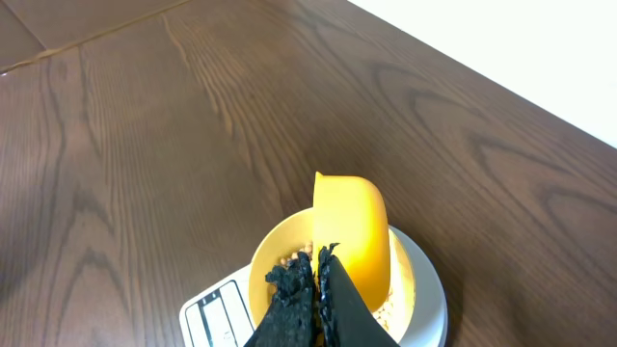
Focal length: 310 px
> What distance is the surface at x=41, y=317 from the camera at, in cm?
32.7
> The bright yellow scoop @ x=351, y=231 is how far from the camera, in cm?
11.8
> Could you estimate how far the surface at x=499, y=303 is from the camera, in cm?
27.0
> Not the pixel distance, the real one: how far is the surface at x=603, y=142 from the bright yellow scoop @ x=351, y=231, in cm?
39.9
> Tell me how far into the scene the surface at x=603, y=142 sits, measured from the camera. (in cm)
35.1
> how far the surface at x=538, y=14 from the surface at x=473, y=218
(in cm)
24.3
